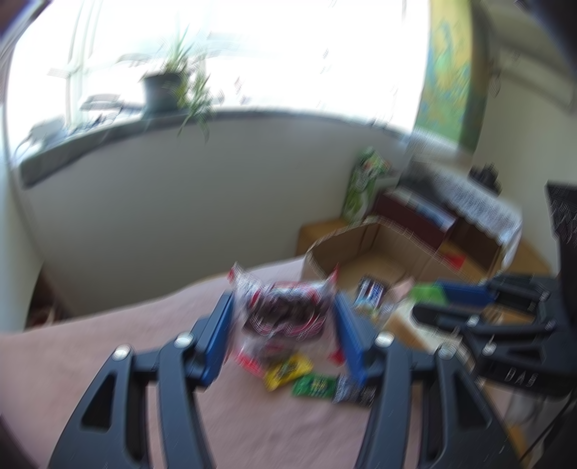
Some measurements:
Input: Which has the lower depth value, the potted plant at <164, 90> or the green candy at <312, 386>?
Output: The green candy.
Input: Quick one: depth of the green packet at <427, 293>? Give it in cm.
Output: 13.2 cm.
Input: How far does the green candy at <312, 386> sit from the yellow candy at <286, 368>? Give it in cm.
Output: 3.1 cm.
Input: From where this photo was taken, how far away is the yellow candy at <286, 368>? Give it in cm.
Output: 19.1 cm.
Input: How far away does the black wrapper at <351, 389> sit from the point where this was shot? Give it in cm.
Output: 17.3 cm.
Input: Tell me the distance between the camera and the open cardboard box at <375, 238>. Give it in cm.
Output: 35.1 cm.
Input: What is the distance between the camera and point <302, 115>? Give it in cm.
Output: 60.2 cm.
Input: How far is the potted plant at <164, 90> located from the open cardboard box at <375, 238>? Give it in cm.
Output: 57.2 cm.
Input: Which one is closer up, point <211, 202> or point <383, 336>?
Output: Point <383, 336>.
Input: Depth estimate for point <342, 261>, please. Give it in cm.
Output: 32.7 cm.
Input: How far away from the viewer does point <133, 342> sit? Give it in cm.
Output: 19.0 cm.
